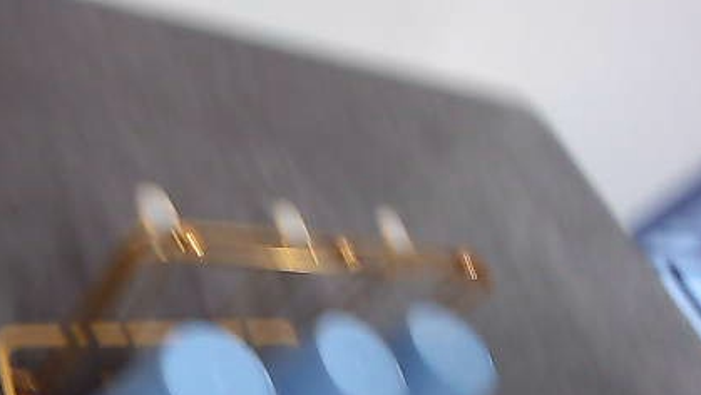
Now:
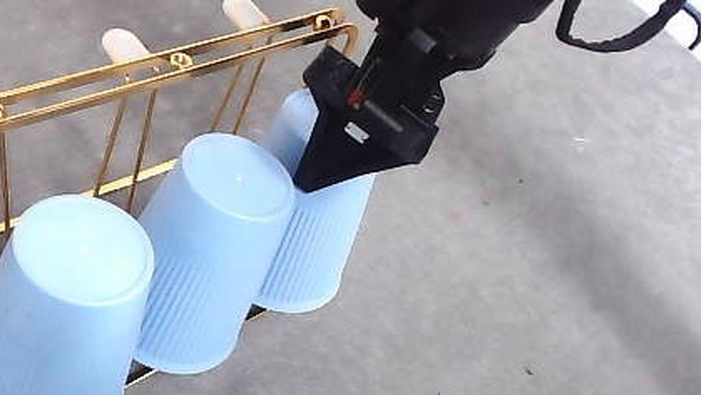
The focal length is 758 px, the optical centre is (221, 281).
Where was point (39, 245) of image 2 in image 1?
[188, 367]
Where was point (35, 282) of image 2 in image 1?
[171, 393]
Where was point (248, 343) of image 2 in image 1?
out of view
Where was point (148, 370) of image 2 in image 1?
out of view
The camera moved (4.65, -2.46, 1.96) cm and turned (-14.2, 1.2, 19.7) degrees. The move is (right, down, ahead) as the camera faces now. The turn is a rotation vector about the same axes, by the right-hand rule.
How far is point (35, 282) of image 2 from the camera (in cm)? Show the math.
Match in image 1: (171, 393)
Lens distortion: small
With the camera's turn undone = (171, 393) rotated by (14.2, -1.2, -19.7) degrees = (164, 221)
Parallax in x = 164 − 35 = 129 px
Pixels from centre = 164 − 221 = -57 px
Depth = (focal length × move right − pixels from centre × move ahead) ÷ parallax = (758 × 4.65 − (-57) × 1.96) ÷ 129 = (3524.7 − (-111.72)) ÷ 129 = 3636.42 ÷ 129 = 28.2 cm
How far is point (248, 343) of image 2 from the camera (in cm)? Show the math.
Match in image 1: out of view, so can't triangulate
Depth ≈ 48.2 cm
